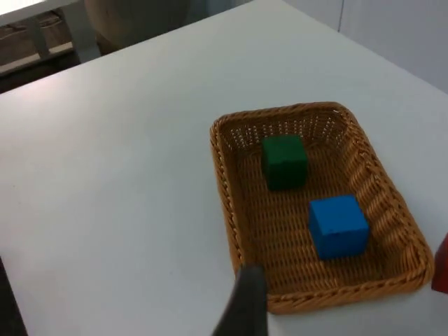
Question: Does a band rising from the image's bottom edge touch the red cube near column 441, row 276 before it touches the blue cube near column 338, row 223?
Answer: Yes.

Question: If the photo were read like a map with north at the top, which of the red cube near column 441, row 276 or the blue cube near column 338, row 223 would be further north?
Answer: The blue cube.

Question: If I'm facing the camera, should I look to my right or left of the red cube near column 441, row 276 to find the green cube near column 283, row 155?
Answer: Right.

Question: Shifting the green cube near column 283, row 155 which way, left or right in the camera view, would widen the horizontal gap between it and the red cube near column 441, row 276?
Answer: Left.

